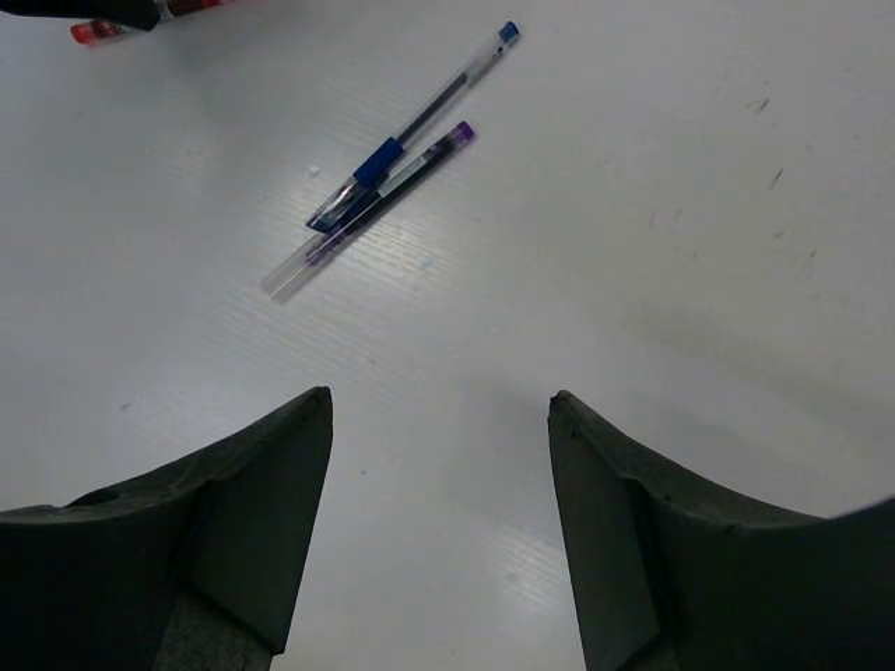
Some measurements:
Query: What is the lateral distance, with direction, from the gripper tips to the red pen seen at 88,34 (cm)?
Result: 20.1 cm to the left.
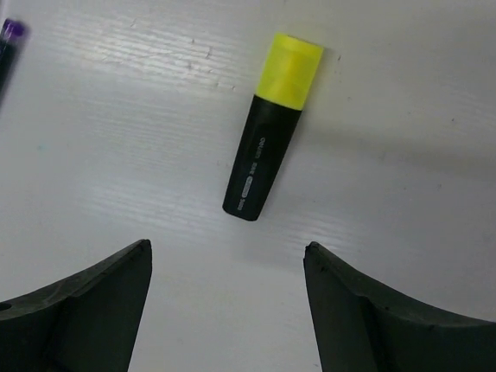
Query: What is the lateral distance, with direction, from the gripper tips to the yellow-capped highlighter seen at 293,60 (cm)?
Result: 3.2 cm to the right.
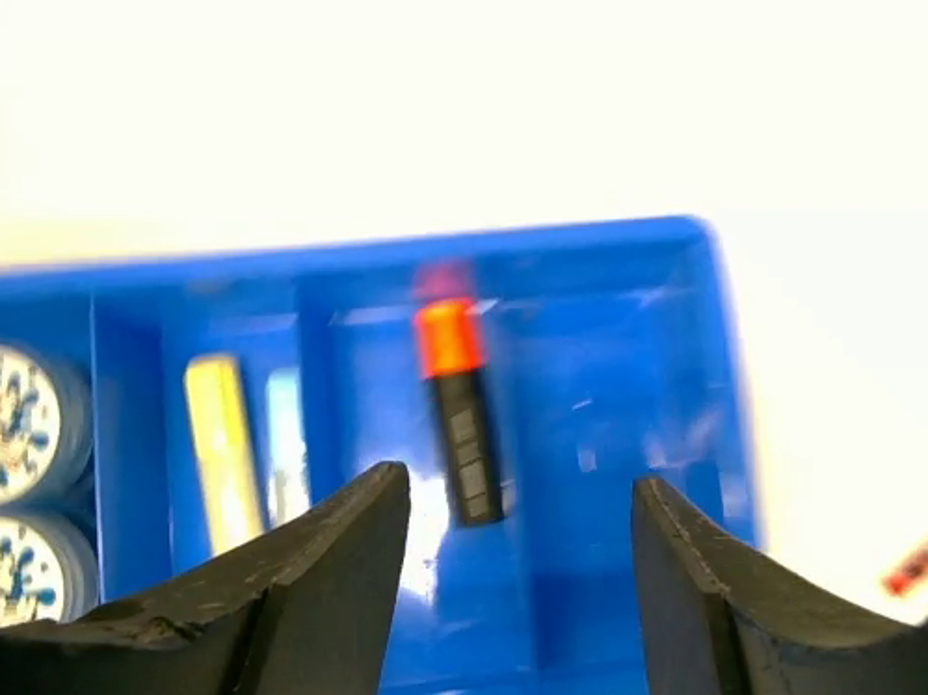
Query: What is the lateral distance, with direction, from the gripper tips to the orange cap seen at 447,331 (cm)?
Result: 4.1 cm to the left.
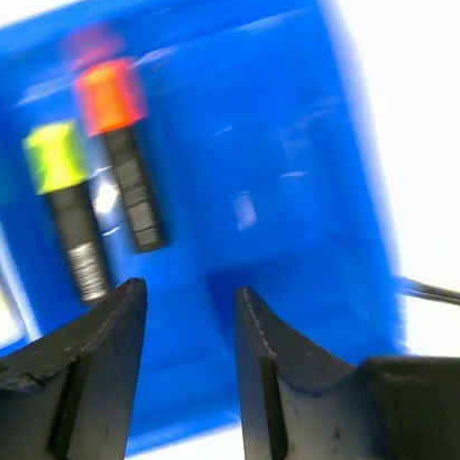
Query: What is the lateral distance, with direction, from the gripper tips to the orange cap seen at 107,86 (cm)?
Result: 4.8 cm to the left.
